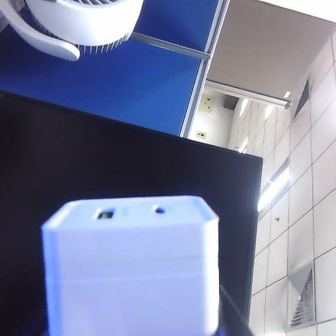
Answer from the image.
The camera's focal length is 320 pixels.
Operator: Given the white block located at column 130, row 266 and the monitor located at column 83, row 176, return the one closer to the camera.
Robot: The nearer one is the white block.
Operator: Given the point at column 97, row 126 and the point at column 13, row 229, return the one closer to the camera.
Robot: The nearer one is the point at column 13, row 229.
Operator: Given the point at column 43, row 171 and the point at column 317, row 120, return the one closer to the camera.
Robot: The nearer one is the point at column 43, row 171.
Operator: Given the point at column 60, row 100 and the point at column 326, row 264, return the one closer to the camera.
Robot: The nearer one is the point at column 60, row 100.
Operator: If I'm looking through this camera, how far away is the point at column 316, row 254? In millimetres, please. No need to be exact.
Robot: It's roughly 3022 mm from the lens.
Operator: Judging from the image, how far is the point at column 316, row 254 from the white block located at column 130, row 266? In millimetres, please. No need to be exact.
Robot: I'd say 3356 mm.
